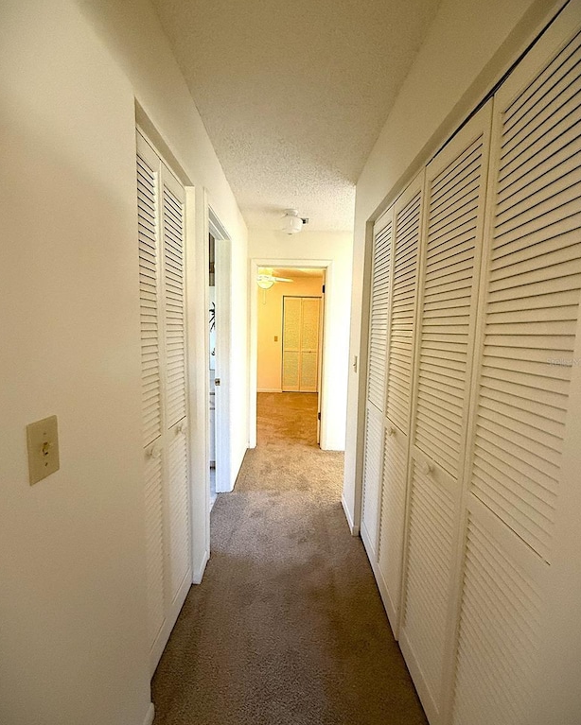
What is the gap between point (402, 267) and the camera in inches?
58.5

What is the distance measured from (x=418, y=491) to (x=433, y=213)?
3.48 feet

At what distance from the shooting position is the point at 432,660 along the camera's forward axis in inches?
42.1

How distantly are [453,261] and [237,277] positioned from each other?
81.2 inches

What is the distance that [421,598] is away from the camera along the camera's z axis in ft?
3.83

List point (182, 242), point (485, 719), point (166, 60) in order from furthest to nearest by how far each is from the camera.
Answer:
point (182, 242)
point (166, 60)
point (485, 719)

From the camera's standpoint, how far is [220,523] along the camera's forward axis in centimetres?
224

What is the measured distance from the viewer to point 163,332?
125 centimetres

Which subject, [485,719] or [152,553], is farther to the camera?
[152,553]

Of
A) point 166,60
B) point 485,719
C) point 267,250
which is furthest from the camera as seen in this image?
point 267,250

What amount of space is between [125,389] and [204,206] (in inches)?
44.3

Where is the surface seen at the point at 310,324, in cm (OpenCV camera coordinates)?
(42, -78, 645)

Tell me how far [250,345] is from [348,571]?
7.57 feet

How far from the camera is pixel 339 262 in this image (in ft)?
11.2

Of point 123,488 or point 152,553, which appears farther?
point 152,553

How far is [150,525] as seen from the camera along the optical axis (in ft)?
3.85

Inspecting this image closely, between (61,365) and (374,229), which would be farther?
(374,229)

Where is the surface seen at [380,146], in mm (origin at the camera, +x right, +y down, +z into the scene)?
(475, -1134, 1650)

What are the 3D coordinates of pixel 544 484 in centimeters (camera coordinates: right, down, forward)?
(51, 24, 63)

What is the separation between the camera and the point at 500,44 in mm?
712

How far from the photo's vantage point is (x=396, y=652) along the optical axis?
135cm

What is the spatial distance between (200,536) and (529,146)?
2017 millimetres

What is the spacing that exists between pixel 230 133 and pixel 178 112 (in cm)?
50
